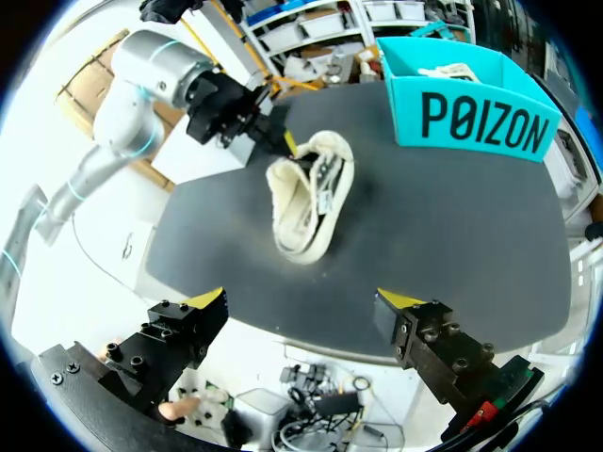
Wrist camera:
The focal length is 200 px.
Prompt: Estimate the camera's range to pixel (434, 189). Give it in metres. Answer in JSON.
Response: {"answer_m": 0.282}

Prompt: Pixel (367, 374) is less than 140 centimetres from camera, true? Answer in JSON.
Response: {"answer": true}

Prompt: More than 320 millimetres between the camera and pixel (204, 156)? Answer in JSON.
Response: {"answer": true}

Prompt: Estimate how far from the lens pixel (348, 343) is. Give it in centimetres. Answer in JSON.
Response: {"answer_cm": 24.5}

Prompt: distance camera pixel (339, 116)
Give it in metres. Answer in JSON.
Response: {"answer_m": 0.452}

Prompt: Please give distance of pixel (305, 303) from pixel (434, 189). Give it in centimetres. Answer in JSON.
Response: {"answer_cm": 28.7}

